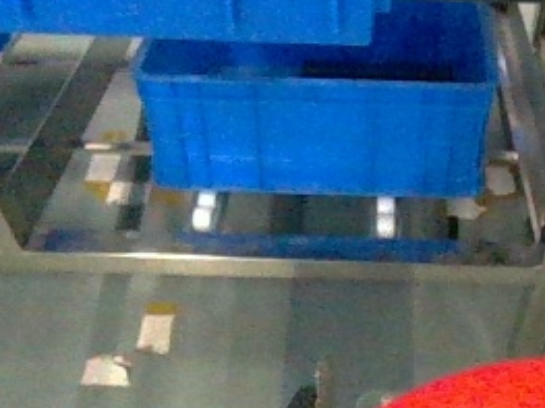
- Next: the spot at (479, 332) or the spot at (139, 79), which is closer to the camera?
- the spot at (139, 79)
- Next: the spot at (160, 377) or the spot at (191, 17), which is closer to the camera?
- the spot at (191, 17)
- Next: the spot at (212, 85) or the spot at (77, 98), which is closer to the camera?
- the spot at (212, 85)
